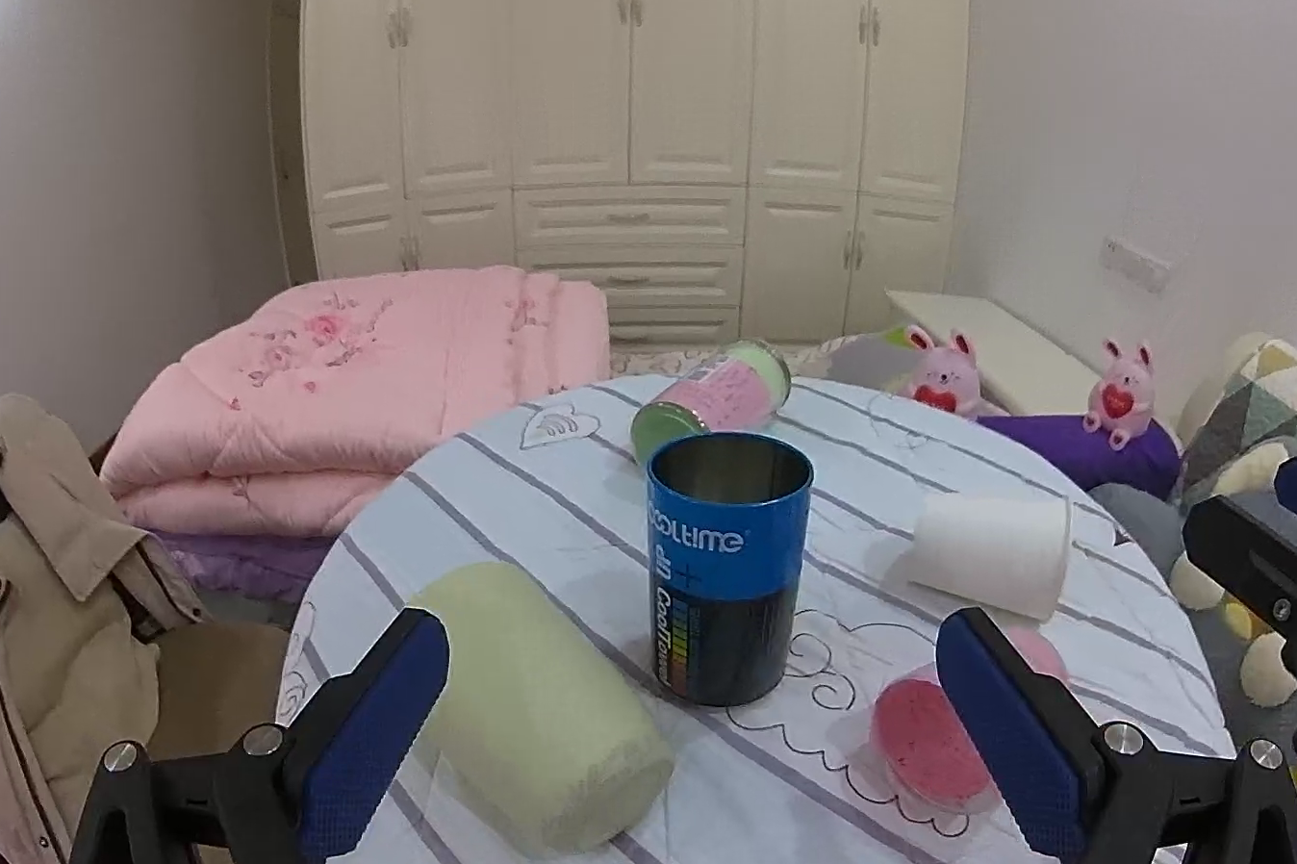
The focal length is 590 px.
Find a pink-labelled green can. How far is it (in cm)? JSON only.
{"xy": [736, 389], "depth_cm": 40.0}
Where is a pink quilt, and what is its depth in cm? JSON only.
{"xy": [292, 415], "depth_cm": 76.2}
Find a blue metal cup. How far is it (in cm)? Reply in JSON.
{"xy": [703, 515], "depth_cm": 20.7}
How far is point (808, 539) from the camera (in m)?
0.356
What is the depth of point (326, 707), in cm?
7.0
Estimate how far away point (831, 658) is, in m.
0.276
